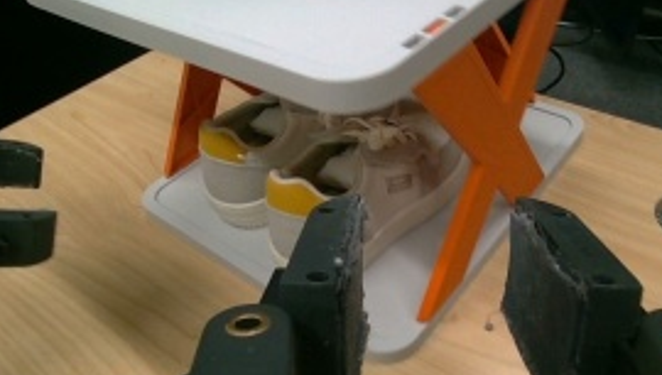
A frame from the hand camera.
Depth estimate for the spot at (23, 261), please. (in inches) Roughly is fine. 9 in.
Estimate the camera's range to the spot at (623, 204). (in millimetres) 338 mm.
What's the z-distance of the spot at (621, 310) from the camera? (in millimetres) 69 mm.
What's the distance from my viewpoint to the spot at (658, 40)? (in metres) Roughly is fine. 1.68 m.
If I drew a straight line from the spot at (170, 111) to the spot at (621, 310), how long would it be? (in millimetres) 486 mm.
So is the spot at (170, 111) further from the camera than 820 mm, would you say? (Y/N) N.
